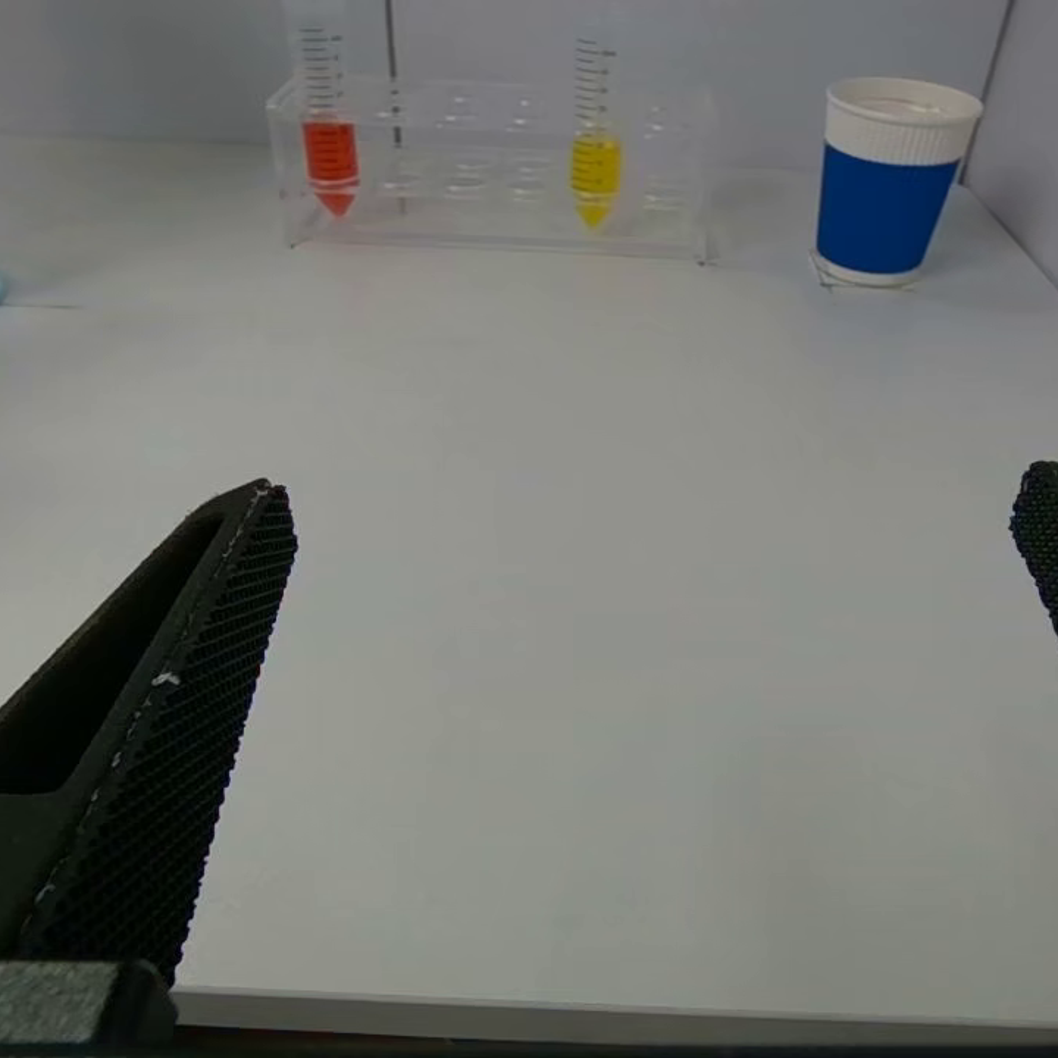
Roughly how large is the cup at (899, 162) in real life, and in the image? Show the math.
Physical size ≈ 10.8 cm
Edge pixels: (890, 286), (906, 79)
Apparent size = √((906 − 890)² + (286 − 79)²) = 208 px
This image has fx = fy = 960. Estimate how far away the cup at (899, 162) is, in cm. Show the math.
Distance = focal length × physical size ÷ apparent size = 960 × 10.8 ÷ 208 = 49.8 cm
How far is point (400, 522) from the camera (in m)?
0.34
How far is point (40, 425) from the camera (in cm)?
38.2
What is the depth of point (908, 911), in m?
0.23
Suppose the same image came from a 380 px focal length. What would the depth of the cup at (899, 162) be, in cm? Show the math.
Distance = focal length × physical size ÷ apparent size = 380 × 10.8 ÷ 208 = 19.7 cm
